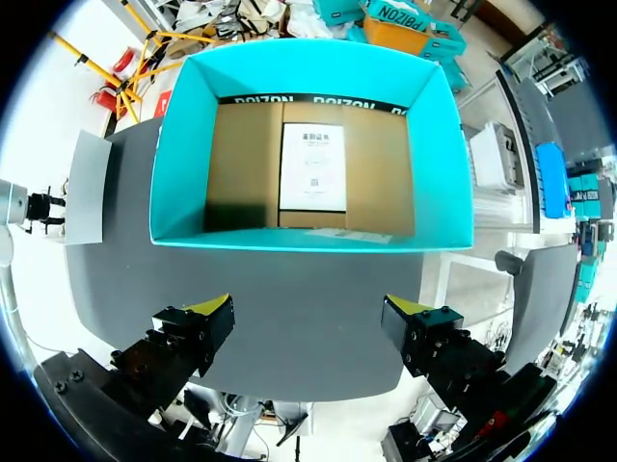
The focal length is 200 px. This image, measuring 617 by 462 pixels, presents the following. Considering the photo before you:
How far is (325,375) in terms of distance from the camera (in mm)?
354

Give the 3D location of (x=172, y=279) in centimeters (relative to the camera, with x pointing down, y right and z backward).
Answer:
(10.7, -29.0, -34.7)

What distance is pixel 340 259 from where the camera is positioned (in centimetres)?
35.2

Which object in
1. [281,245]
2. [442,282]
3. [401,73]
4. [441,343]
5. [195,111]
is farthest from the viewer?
[442,282]

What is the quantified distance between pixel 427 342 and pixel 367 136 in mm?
362

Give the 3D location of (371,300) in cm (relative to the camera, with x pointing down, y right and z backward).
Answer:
(13.6, 11.6, -35.3)

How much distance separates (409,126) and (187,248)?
19.73 inches

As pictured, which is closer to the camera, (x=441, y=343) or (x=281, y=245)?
(x=441, y=343)

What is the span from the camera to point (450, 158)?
0.755 ft

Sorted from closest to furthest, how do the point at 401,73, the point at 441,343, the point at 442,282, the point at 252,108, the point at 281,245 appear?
the point at 441,343 → the point at 281,245 → the point at 401,73 → the point at 252,108 → the point at 442,282

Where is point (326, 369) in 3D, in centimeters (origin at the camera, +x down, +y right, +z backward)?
(29.7, 3.4, -35.4)

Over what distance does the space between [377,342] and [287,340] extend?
0.598ft

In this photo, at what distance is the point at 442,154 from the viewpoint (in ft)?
0.810

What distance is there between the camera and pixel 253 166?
343mm

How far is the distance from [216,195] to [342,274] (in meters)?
0.269

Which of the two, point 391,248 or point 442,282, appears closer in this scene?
point 391,248

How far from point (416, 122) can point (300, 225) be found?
29.2 cm

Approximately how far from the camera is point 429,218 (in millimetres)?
300

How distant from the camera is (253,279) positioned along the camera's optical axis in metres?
0.350

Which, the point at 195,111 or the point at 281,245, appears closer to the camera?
the point at 281,245

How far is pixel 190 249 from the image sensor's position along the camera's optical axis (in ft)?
1.140

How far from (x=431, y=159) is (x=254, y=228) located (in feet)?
1.066

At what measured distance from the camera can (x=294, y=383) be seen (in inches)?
13.92
